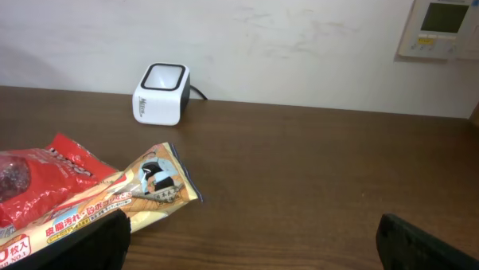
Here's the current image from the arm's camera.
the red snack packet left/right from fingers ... left: 23 cm
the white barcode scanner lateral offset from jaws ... left: 17 cm
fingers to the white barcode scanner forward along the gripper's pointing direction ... 39 cm
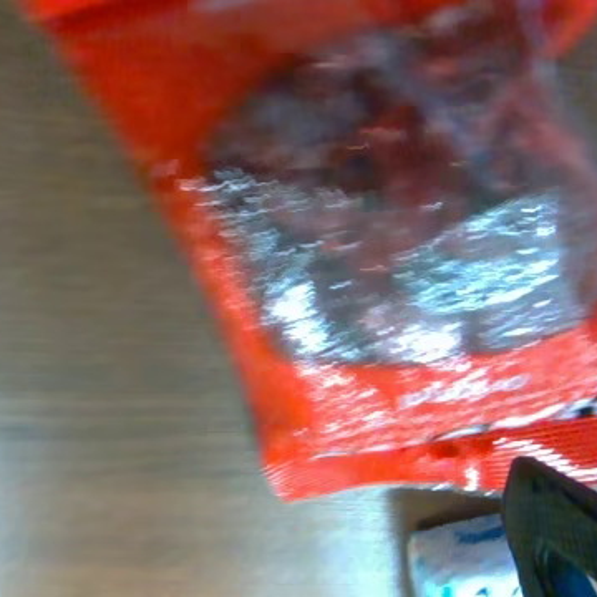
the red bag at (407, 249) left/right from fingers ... right: 3 cm
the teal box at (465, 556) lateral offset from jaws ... right: 8 cm
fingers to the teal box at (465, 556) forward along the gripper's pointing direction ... 6 cm
